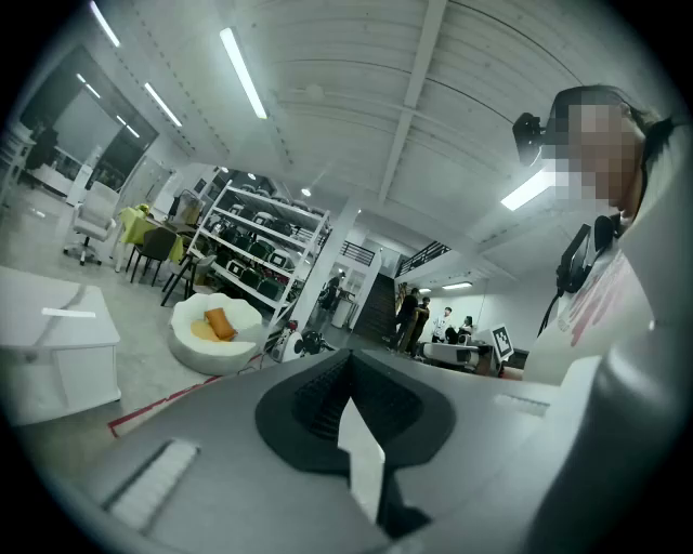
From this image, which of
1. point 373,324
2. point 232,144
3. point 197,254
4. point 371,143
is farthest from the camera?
point 373,324

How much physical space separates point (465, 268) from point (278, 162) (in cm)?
482.2

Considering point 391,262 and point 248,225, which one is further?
point 391,262

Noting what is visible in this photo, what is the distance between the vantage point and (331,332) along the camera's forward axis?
3.520 meters

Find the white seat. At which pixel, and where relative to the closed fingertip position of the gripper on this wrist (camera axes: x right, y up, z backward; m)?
(211,347), offset (-1.038, -0.515, -0.844)

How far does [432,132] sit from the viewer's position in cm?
124.4

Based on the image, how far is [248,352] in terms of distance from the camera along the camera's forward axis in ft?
3.684

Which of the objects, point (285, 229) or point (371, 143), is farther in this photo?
point (285, 229)

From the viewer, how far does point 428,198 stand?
2.164 m

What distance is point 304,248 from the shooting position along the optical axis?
80.86 inches

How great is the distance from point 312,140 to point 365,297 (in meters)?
3.610

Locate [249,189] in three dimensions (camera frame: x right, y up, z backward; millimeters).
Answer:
(-1700, 1437, -2386)

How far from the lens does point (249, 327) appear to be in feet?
4.546

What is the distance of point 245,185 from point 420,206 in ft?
9.923

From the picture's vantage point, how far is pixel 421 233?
2576 mm

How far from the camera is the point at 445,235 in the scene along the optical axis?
100.12 inches

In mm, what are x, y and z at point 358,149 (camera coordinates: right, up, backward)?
(147, 1671, -1899)

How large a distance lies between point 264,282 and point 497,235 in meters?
3.554
